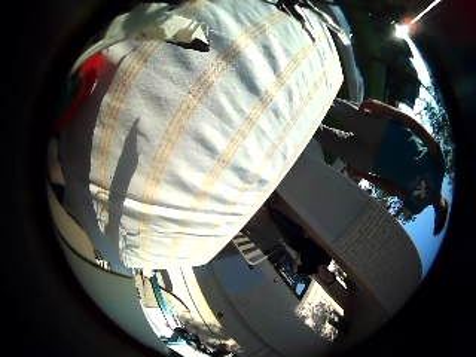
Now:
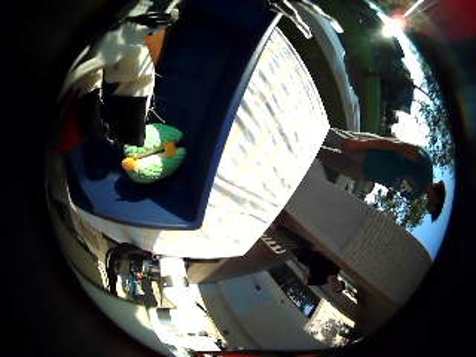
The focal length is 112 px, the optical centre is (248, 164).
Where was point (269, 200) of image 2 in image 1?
[215, 210]
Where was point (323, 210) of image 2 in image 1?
[318, 195]
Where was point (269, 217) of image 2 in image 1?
[229, 230]
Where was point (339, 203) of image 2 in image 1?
[337, 189]
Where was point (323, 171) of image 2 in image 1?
[321, 151]
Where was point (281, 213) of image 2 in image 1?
[273, 194]
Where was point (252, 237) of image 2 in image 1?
[205, 252]
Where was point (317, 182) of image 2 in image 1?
[314, 163]
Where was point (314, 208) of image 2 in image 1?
[309, 193]
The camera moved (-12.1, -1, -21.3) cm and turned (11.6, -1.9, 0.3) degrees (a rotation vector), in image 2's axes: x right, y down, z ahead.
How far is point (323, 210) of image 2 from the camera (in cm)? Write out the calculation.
Same point in image 1: (318, 195)
Lens distortion: too large to triangulate
Depth by eye ≈ 142.9 cm
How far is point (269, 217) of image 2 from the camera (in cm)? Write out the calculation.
Same point in image 1: (229, 230)
Lens distortion: too large to triangulate
Depth by eye ≈ 41.5 cm
